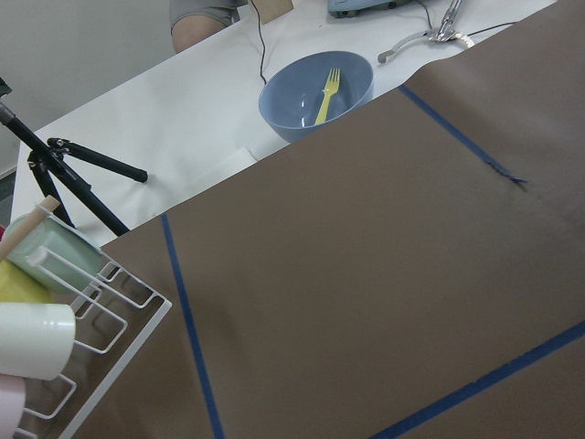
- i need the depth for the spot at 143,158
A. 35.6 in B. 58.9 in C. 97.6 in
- A. 35.6 in
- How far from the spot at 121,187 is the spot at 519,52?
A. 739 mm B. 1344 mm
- A. 739 mm
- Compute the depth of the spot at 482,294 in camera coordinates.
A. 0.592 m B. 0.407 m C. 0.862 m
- B. 0.407 m
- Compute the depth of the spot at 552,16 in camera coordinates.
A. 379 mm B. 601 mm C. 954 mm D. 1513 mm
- B. 601 mm
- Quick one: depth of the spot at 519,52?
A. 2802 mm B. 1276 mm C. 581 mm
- C. 581 mm
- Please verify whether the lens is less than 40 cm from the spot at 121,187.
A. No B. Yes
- A. No
